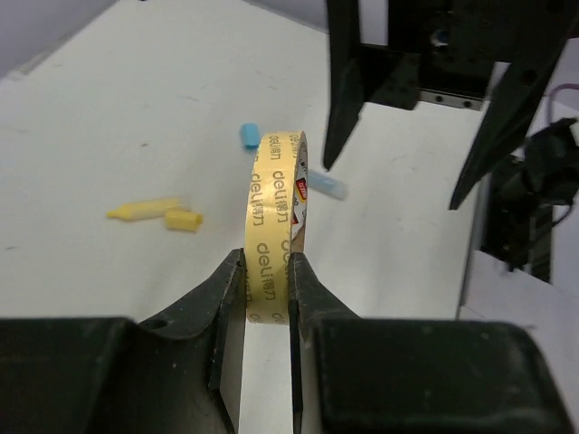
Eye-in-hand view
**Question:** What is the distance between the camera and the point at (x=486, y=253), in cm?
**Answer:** 50.0 centimetres

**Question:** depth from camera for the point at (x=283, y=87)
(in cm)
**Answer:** 59.5 centimetres

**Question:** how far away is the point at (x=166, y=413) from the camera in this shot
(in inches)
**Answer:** 1.6 inches

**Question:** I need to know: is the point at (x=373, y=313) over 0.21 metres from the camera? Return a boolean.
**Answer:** true

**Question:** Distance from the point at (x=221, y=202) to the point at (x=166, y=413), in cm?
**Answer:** 44.7 centimetres

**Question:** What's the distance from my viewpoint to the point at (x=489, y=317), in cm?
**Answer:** 46.0 centimetres

